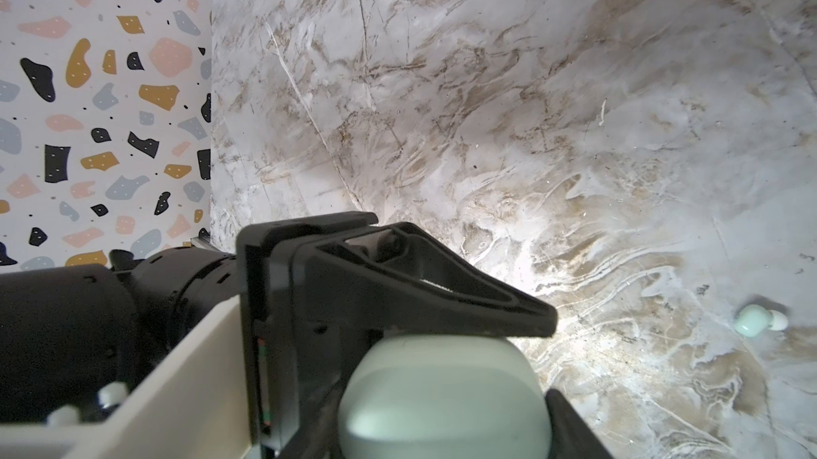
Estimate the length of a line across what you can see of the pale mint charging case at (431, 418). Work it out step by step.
Actual size ≈ 5.9 cm
Edges: (338, 415), (550, 422)
Size in the image = sqrt((550 - 338)^2 + (422 - 415)^2) = 212 px
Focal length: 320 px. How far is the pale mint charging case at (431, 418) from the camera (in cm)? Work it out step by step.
Depth = focal length * actual size / size in the image = 320 * 5.9 / 212 = 8.9 cm
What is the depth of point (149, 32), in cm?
51.2
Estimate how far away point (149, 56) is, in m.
0.520
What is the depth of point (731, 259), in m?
0.222
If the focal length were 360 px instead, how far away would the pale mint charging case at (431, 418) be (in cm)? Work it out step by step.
Depth = focal length * actual size / size in the image = 360 * 5.9 / 212 = 10.0 cm
